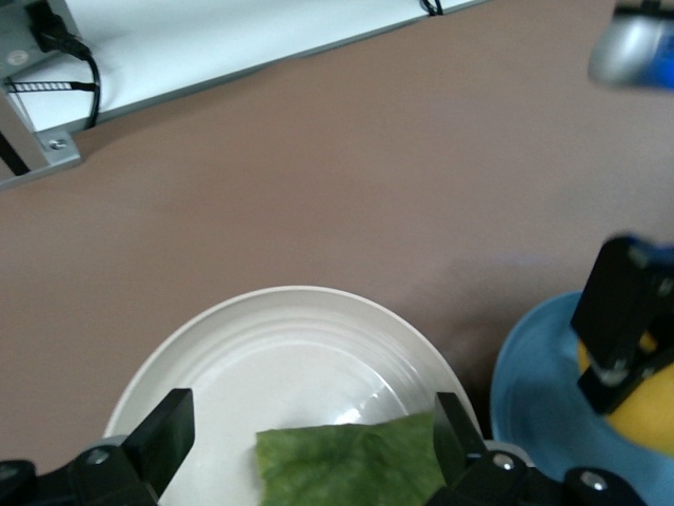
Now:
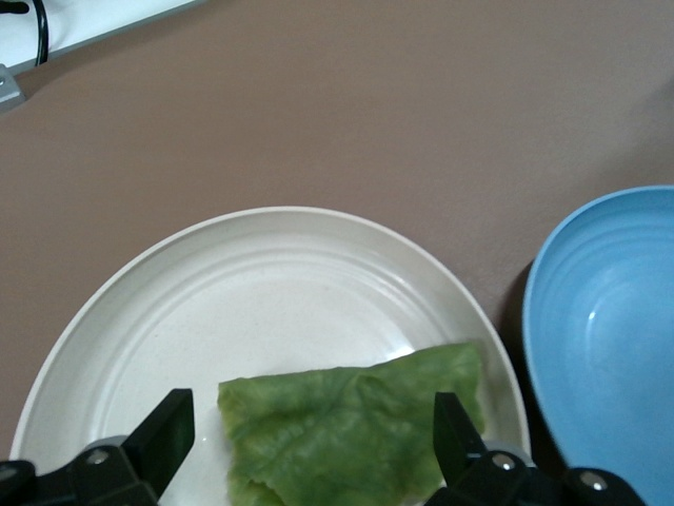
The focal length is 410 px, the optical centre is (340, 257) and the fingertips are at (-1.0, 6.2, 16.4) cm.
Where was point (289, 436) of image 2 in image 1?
[309, 479]
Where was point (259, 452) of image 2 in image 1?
[285, 490]
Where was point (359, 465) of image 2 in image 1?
[363, 504]
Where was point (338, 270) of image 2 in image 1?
[348, 339]
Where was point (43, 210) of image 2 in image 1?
[101, 267]
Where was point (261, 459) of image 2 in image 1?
[287, 496]
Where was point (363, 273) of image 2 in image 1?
[368, 344]
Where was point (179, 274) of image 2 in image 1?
[219, 335]
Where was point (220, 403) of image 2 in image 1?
[256, 449]
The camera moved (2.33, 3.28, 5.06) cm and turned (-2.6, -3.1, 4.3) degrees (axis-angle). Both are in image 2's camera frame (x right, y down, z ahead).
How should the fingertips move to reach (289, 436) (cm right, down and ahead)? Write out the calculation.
Same point in image 1: (309, 479)
Lens distortion: small
Corrected for the turn = (309, 479) rotated by (2.6, 3.1, -4.3) degrees = (347, 456)
Disparity in x = 347 - 289 = 58 px
Pixels from centre = 347 - 340 = 7 px
Depth = (focal length × move right - pixels from centre × move ahead) / disparity = (410 × 2.33 - 7 × 5.06) / 58 = (955.3 - 35.42) / 58 = 919.88 / 58 = 15.9 cm
Right of the camera = (x - centre x) × depth / focal length = (289 - 340) × 15.9 / 410 = -2.0 cm
Down from the camera = (y - centre y) × depth / focal length = (436 - 257) × 15.9 / 410 = 6.9 cm
From the fingertips = (right, down, depth) - fingertips = (-2.0, 6.9, 15.9) - (-1.0, 6.2, 16.4) = (-1.0, 0.7, -0.5) cm
Between the fingers? yes
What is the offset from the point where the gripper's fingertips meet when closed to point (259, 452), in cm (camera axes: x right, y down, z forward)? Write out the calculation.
Same point in image 1: (285, 490)
Lens distortion: small
Corrected for the turn = (285, 490) rotated by (2.6, 3.1, -4.3) degrees = (325, 468)
Disparity in x = 325 - 259 = 66 px
Pixels from centre = 325 - 340 = -15 px
Depth = (focal length × move right - pixels from centre × move ahead) / disparity = (410 × 2.33 - (-15) × 5.06) / 66 = (955.3 - (-75.9)) / 66 = 1031.2 / 66 = 15.6 cm
Right of the camera = (x - centre x) × depth / focal length = (259 - 340) × 15.6 / 410 = -3.1 cm
Down from the camera = (y - centre y) × depth / focal length = (452 - 257) × 15.6 / 410 = 7.4 cm
From the fingertips = (right, down, depth) - fingertips = (-3.1, 7.4, 15.6) - (-1.0, 6.2, 16.4) = (-2.1, 1.2, -0.8) cm
Between the fingers? maybe
